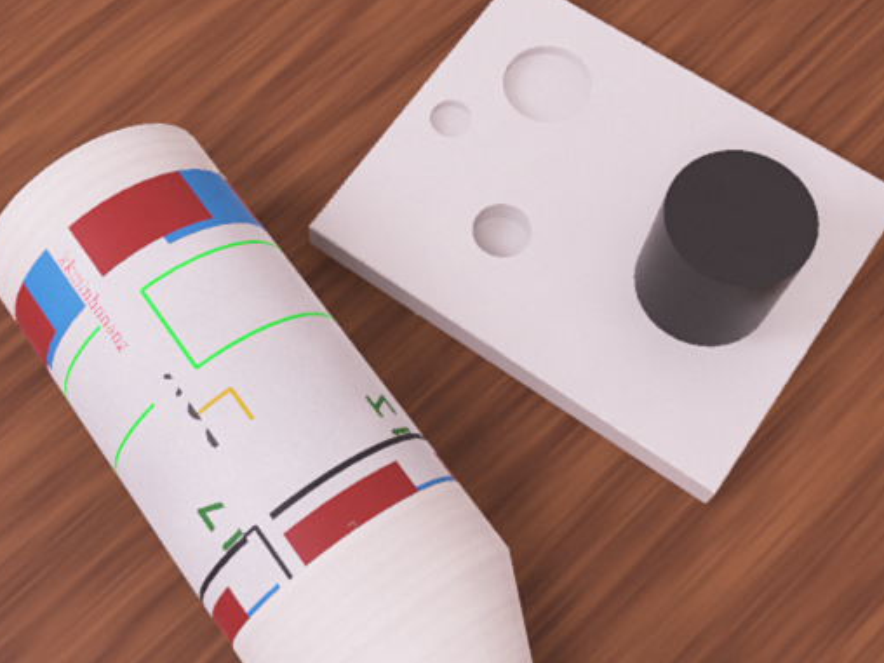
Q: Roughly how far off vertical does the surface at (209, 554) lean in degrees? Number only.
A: 38
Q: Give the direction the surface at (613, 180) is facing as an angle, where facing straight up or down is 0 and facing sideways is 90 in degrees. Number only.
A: 0
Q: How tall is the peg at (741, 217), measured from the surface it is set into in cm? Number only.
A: 4
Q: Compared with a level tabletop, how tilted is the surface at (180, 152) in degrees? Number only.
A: 48
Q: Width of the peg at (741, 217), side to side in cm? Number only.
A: 4
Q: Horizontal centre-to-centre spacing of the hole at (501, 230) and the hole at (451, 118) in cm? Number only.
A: 4
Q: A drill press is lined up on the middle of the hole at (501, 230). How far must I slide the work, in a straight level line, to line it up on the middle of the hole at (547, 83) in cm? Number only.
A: 5
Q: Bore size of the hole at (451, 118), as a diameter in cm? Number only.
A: 1
